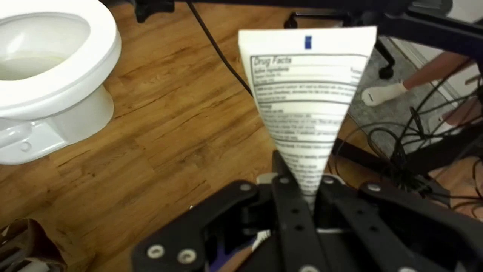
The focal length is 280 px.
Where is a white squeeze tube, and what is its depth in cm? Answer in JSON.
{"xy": [304, 63], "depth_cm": 11.8}
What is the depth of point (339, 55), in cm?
11.6
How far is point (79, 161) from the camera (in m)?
1.103
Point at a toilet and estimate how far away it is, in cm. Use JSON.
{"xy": [61, 38], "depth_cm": 88.5}
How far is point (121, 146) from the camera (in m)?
1.164
